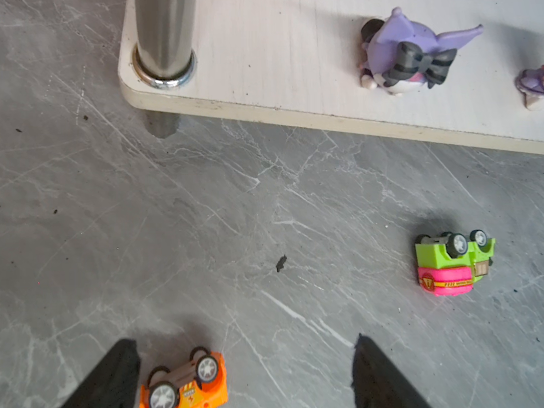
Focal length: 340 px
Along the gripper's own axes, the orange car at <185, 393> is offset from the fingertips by 2.7 cm left, 7.3 cm down and 3.5 cm forward.
